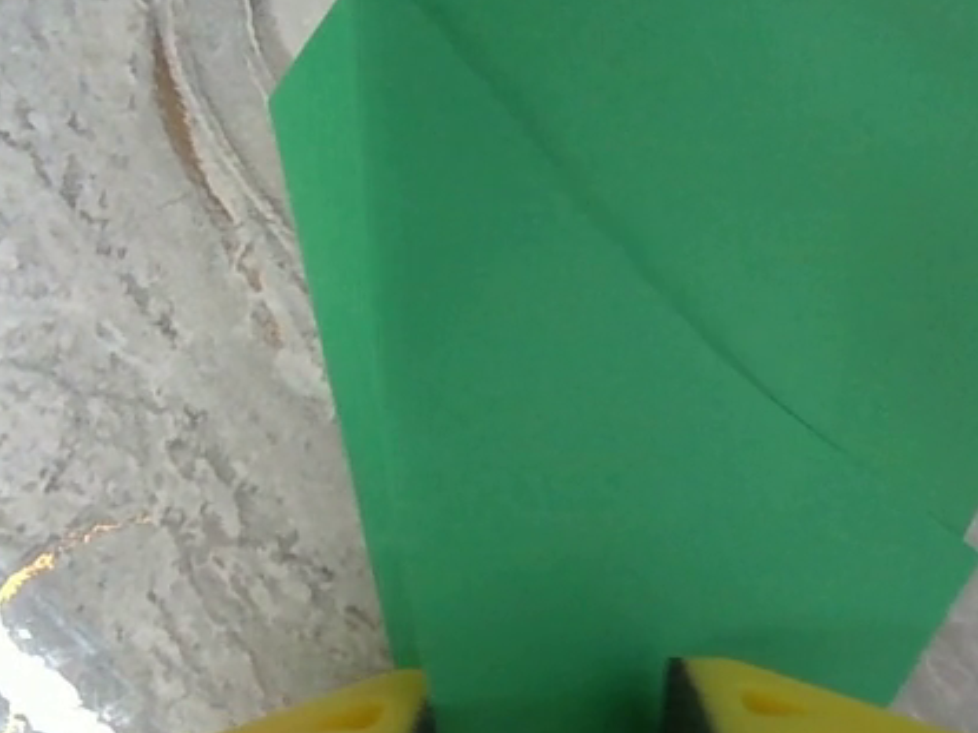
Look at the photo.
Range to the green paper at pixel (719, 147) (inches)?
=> 4
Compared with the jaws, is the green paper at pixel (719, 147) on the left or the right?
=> right
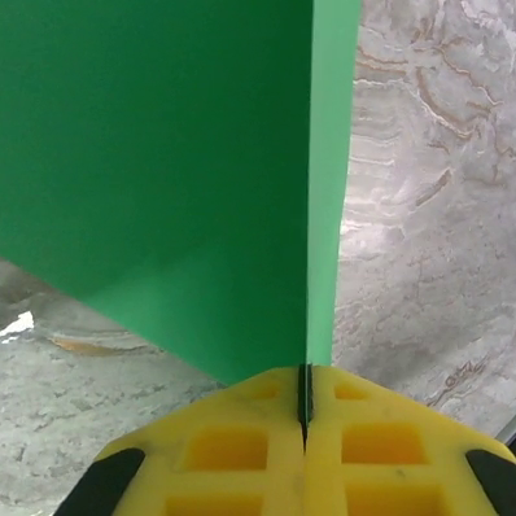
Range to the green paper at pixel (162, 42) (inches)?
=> 3
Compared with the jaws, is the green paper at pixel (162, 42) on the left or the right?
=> left
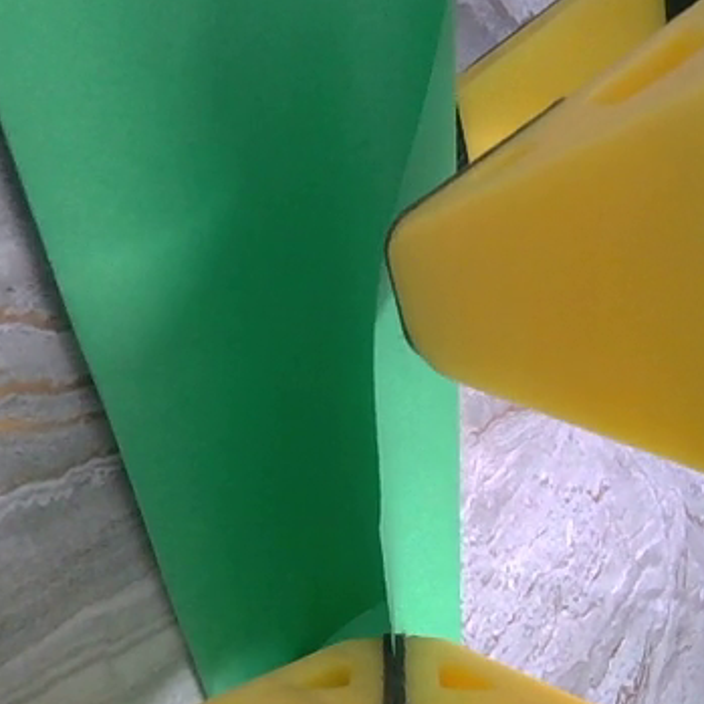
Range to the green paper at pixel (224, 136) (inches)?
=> 4
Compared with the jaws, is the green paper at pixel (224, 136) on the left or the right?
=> left
